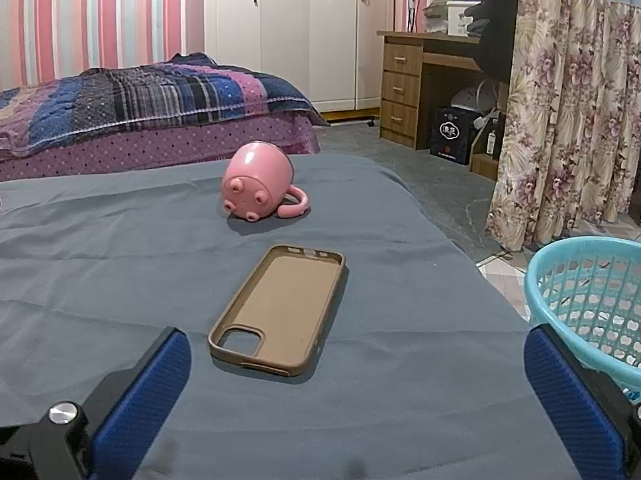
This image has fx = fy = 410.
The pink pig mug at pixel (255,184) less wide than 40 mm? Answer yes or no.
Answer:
No
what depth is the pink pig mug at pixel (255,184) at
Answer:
Approximately 0.433 m
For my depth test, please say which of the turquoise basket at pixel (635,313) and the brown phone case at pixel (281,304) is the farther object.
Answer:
The turquoise basket
